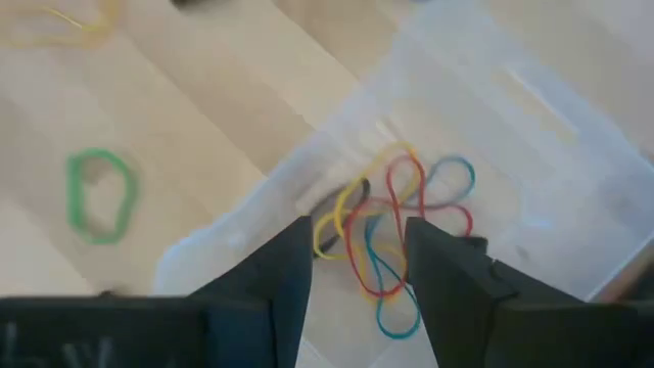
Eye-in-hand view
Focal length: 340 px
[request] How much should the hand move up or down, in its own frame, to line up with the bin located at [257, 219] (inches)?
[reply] 1.9 inches down
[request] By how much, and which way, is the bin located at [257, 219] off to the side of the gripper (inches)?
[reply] 2.3 inches left
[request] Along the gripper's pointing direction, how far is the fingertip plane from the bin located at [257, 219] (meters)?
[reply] 0.109 meters
